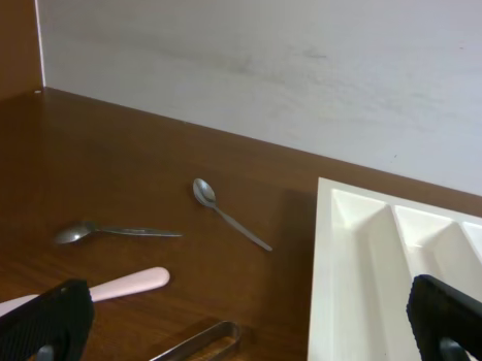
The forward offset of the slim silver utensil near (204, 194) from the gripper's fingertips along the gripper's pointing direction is 313 millimetres.
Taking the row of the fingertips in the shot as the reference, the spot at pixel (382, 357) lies below it.
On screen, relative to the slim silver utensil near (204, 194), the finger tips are lower.
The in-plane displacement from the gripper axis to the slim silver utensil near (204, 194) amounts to 63 millimetres to the left and 142 millimetres down.
